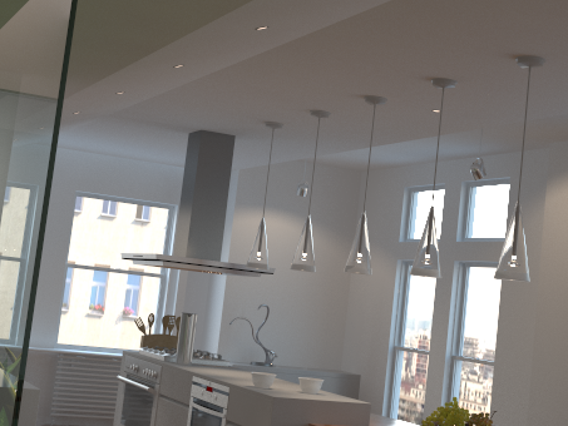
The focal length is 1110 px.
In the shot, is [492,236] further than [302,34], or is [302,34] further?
[492,236]

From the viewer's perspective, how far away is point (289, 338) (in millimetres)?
10768

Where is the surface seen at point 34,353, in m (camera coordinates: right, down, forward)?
(-2.28, 1.29, 10.33)

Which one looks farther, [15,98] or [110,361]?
[110,361]

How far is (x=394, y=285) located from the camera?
10240 mm

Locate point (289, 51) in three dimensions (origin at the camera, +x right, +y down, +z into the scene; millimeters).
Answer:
(25, -775, 5319)

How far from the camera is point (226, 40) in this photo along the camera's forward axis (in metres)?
4.54

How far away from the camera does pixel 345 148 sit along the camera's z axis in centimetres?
834

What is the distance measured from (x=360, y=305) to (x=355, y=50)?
5.91m

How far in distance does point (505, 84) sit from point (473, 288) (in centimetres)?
401

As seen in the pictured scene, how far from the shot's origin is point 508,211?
344 inches

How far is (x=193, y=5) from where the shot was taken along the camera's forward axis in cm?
364

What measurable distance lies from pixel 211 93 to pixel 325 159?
394 centimetres

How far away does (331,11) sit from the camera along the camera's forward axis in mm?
4231

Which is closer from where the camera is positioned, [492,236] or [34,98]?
[34,98]

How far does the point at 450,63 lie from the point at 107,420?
6.51 m

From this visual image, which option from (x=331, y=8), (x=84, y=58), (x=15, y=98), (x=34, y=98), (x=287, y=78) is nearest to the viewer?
(x=34, y=98)

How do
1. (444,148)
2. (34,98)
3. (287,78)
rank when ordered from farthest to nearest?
(444,148) → (287,78) → (34,98)

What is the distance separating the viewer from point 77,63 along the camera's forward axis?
4.86 meters

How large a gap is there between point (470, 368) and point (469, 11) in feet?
17.4

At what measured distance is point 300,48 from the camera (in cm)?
521

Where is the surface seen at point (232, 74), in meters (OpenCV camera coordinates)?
(-0.28, -0.75, 6.02)

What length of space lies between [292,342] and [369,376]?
2.74 feet
